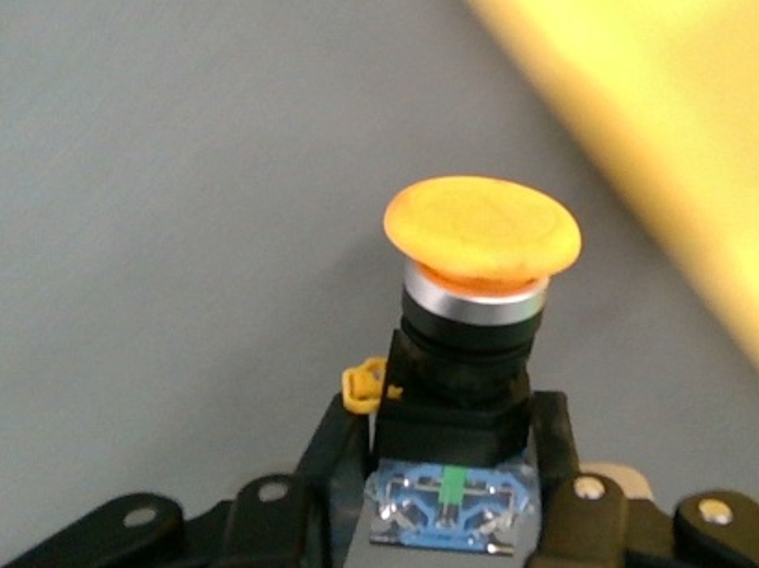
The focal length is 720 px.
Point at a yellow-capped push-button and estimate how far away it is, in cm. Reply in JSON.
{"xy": [485, 234], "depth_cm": 13.6}
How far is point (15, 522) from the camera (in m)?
0.272
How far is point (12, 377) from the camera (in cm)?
25.3
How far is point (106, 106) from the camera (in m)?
0.226
